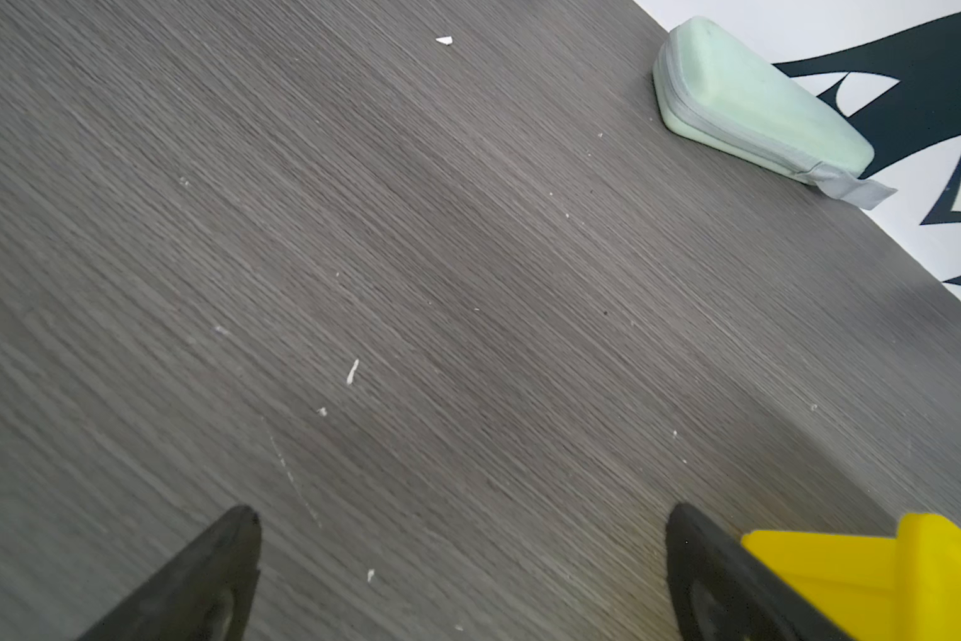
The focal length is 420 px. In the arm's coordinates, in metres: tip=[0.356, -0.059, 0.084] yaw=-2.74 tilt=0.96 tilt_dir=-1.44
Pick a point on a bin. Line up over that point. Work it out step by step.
Bin: pixel (917, 583)
Spot straight below the gripper: (375, 530)
Error right in the image ≈ 0.163 m
Error up in the image ≈ -0.016 m
Image right, in the arm's axes = (cos(yaw), sin(yaw)) = (cos(-2.74), sin(-2.74)) = (-0.920, -0.391)
Image up, in the arm's axes = (-sin(yaw), cos(yaw)) = (0.391, -0.920)
Move = error right × image right + error up × image up = 0.163 × (-0.920, -0.391) + (-0.016) × (0.391, -0.920) = (-0.156, -0.049) m
Target = tip + move = (0.356, -0.059) + (-0.156, -0.049) = (0.200, -0.108) m
Distance to move = √((-0.156)² + (-0.049)²) = 0.164 m
Lined up to begin with (within 0.02 m)? 0.164 ≥ 0.02, so no
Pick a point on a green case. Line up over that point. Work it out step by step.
Green case: pixel (752, 105)
Spot straight below the gripper: (375, 530)
Error right in the image ≈ 0.240 m
Error up in the image ≈ 0.243 m
Image right, in the arm's axes = (cos(yaw), sin(yaw)) = (cos(-2.74), sin(-2.74)) = (-0.920, -0.391)
Image up, in the arm's axes = (-sin(yaw), cos(yaw)) = (0.391, -0.920)
Move = error right × image right + error up × image up = 0.240 × (-0.920, -0.391) + 0.243 × (0.391, -0.920) = (-0.126, -0.317) m
Target = tip + move = (0.356, -0.059) + (-0.126, -0.317) = (0.230, -0.376) m
Distance to move = √((-0.126)² + (-0.317)²) = 0.341 m
Lined up to begin with (within 0.02 m)? 0.341 ≥ 0.02, so no
